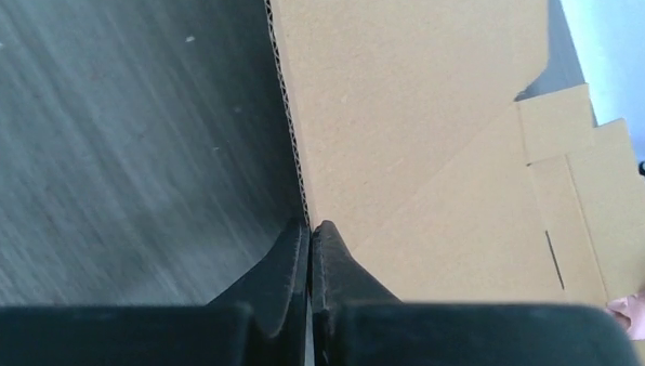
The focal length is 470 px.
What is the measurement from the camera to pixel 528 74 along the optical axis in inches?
14.79

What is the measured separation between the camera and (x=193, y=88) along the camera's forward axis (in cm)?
20.3

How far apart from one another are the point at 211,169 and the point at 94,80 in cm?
5.8

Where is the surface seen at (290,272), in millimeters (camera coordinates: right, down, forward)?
(-7, 19, 99)

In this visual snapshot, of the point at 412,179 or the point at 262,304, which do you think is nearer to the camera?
the point at 262,304

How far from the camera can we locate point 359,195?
21.9 cm

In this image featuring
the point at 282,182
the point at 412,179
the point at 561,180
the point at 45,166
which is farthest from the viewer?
the point at 561,180

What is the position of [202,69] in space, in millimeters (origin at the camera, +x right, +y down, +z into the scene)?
(-53, -50, 206)

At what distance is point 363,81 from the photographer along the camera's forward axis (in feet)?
0.70

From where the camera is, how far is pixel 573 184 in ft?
1.29

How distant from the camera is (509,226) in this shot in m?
0.35

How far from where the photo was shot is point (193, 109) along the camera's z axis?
0.20 meters

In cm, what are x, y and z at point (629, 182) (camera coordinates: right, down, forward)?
(26.7, -0.1, 40.7)

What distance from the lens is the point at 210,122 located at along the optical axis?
207 millimetres

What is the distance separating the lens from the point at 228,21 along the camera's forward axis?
21.6 centimetres

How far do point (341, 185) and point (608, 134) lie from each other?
304 mm

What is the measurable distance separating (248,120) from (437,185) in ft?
0.40

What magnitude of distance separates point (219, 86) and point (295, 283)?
0.458 ft

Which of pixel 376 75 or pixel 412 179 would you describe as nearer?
pixel 376 75

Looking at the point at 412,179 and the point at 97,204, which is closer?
the point at 97,204

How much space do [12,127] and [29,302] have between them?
0.198 ft

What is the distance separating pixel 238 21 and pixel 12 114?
106 millimetres

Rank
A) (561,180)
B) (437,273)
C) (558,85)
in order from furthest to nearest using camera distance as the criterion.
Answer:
(558,85), (561,180), (437,273)
